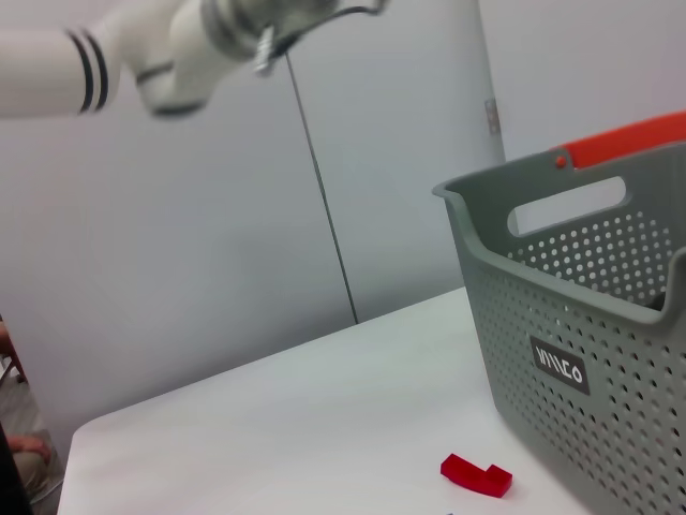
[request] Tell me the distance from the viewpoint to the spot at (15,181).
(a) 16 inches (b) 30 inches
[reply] b
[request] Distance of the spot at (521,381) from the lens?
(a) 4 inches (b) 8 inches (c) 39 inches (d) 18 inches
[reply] d
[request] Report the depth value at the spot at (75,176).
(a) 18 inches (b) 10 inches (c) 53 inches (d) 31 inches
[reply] d
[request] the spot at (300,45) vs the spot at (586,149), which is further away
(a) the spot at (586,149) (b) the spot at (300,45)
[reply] b
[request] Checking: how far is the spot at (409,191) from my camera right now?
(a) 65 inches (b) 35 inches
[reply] b
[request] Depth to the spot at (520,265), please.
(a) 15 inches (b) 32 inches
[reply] a
